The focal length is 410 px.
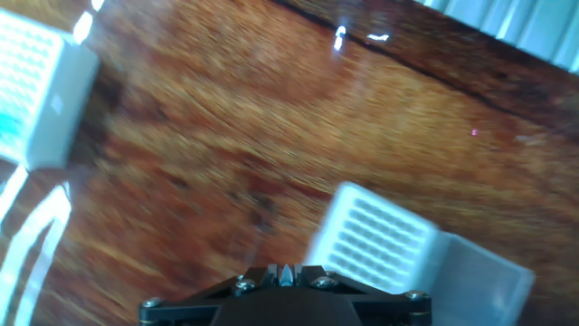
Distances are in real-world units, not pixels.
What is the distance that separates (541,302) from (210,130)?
0.367 metres

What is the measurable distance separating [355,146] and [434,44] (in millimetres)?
130

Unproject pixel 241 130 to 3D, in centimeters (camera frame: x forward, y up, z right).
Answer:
(41.6, 2.9, -5.2)

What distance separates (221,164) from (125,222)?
0.112 metres

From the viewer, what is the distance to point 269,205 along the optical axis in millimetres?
411

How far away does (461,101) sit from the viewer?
1.353ft

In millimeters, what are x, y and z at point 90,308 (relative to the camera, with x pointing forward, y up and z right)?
(409, -148, -201)

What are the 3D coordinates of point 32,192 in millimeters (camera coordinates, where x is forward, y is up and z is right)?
(418, -34, -264)

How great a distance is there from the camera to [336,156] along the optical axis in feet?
1.353

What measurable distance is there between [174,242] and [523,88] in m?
0.383

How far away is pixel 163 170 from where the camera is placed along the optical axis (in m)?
0.416

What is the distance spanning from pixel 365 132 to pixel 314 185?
74 mm

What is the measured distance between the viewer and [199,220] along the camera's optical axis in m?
0.412

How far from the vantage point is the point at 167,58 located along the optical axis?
422 mm

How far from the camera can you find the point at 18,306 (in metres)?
0.411

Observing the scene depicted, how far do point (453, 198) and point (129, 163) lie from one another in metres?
0.327

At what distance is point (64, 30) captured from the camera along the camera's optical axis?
0.426 meters

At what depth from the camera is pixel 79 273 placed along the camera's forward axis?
412mm
